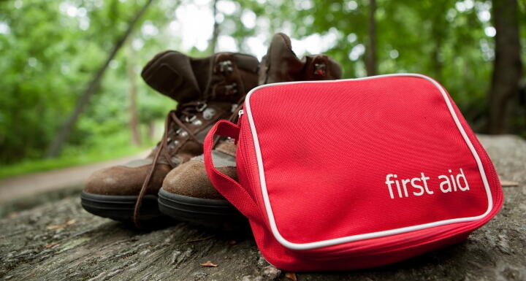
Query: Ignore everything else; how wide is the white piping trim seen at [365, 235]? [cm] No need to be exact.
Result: Roughly 17 centimeters.
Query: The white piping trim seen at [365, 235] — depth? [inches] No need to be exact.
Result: About 12 inches.
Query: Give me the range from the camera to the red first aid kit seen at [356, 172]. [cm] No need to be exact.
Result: I'd estimate 33 centimeters.
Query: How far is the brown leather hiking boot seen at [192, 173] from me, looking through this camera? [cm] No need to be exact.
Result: Depth: 41 centimeters.
